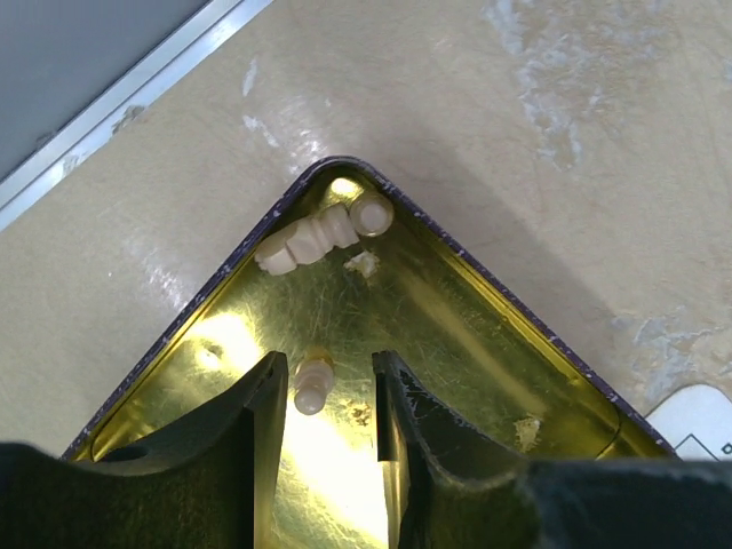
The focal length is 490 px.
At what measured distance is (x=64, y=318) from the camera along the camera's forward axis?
0.661 ft

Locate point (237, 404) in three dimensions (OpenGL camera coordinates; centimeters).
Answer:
(-2.6, -2.6, -9.8)

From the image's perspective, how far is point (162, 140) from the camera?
19.1 cm

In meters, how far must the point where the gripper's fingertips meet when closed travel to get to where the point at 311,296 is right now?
0.056

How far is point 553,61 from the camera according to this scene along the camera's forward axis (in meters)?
0.192

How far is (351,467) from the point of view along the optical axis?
212 mm

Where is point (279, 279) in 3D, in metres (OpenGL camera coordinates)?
(-0.035, -0.002, -0.198)

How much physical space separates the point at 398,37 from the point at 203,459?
0.560 ft

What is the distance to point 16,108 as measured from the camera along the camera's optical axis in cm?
19.8

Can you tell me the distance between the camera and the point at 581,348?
21.1 cm

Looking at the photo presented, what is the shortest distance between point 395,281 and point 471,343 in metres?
0.041

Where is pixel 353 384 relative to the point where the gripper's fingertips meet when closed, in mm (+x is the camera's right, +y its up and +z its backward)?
(4, -20, -58)

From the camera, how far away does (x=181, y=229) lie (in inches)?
7.76

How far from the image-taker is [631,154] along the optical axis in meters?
0.199

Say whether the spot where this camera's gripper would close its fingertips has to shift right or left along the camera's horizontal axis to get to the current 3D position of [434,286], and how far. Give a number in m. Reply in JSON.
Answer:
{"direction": "right", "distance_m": 0.036}

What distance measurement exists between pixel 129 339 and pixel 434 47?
0.170 m

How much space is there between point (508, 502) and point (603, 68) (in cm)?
20.3

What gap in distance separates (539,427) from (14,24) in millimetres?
249

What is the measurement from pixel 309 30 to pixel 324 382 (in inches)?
5.32

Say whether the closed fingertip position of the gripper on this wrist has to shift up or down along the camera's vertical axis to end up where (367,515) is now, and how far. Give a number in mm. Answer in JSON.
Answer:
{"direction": "down", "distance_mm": 80}

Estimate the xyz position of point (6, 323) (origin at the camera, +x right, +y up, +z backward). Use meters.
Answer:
(-0.150, -0.020, -0.201)

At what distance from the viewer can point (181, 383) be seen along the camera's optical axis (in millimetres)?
203
